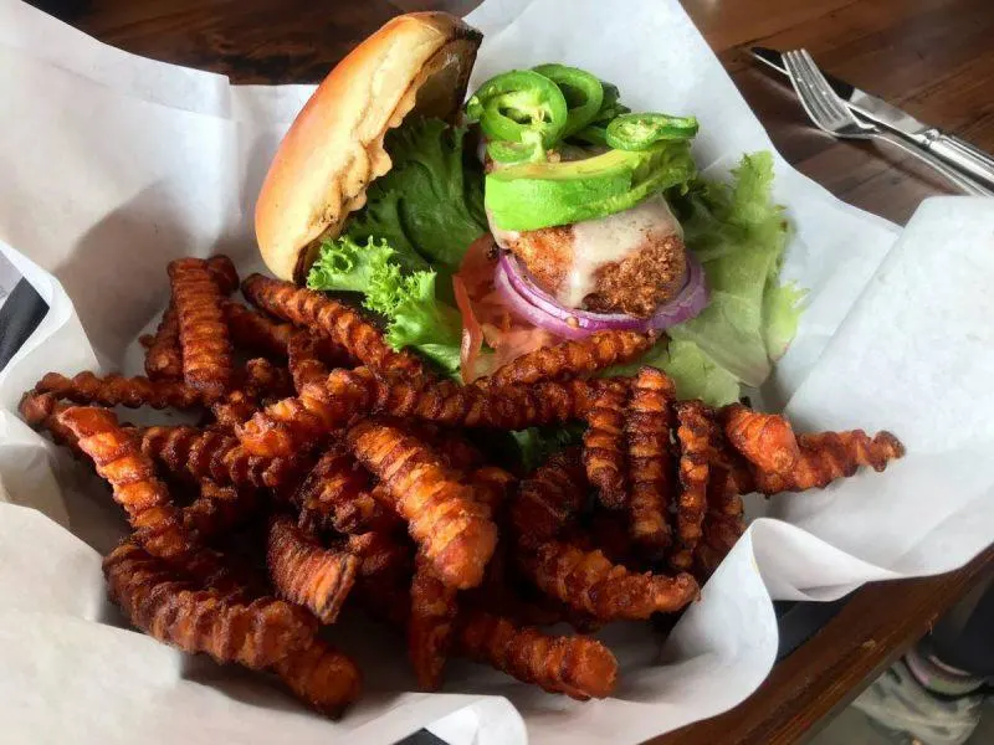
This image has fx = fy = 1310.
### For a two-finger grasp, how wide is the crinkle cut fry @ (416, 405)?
About 0.5 inches across.

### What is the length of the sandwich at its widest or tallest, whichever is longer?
close to 7.8 inches

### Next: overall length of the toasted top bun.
Probably 4.2 inches.

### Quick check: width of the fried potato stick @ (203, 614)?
I'd say 0.7 inches.

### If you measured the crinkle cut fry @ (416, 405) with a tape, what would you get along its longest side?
4.7 inches or so.

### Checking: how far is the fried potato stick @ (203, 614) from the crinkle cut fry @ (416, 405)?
I'd say 3.7 inches.

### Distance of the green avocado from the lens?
Its depth is about 17.8 inches.

